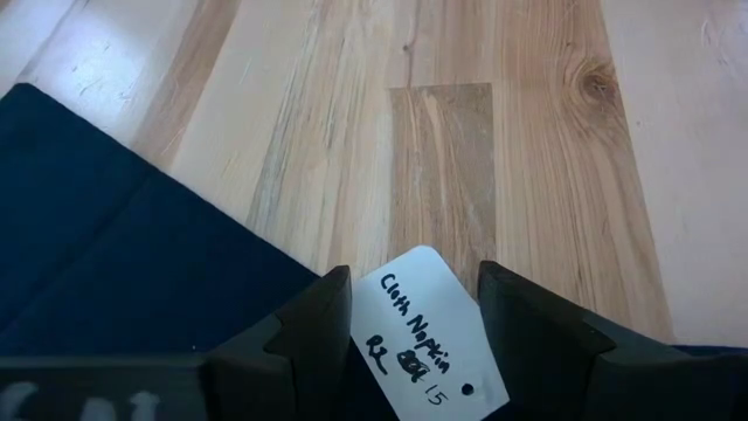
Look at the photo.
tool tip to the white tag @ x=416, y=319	11 mm
